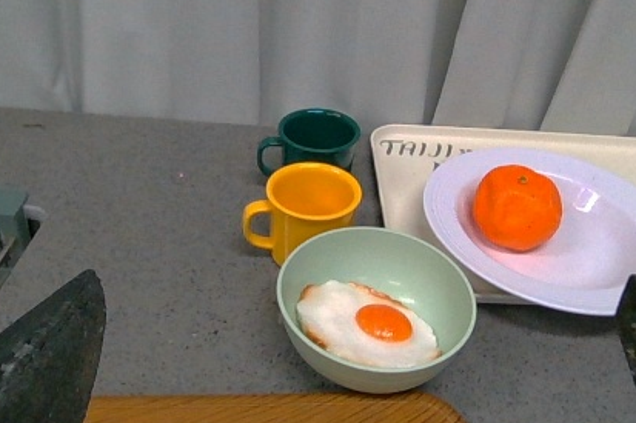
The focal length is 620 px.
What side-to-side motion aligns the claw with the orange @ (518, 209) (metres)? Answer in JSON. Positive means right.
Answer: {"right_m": 0.173}
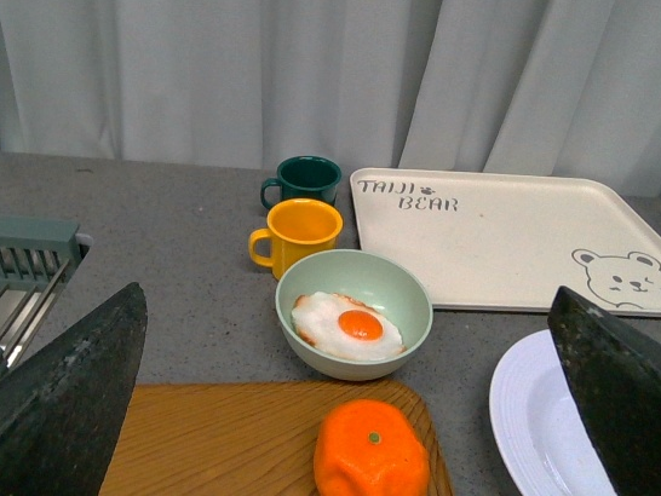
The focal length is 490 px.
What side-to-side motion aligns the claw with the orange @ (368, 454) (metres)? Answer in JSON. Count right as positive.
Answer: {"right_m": 0.031}
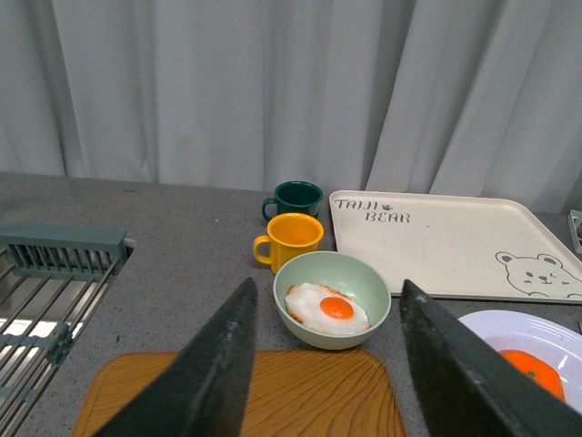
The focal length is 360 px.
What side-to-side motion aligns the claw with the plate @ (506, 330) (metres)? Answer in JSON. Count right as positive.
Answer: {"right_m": 0.241}
